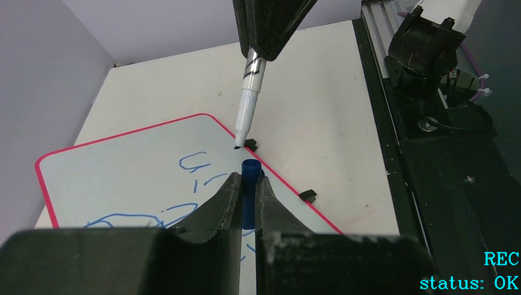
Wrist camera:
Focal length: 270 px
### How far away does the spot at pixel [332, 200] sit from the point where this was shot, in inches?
16.7 inches

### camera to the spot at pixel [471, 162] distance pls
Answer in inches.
15.6 inches

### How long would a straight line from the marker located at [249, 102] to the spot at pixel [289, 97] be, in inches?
17.4 inches

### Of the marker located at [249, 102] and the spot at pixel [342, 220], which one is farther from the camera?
The spot at pixel [342, 220]

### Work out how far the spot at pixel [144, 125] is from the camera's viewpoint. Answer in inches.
24.8 inches

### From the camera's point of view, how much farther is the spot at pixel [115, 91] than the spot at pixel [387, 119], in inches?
10.1 inches

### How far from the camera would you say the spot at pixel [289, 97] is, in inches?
22.1 inches

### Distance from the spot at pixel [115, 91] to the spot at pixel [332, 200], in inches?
25.6 inches

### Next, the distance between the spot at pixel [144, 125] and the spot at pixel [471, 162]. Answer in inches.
25.2 inches

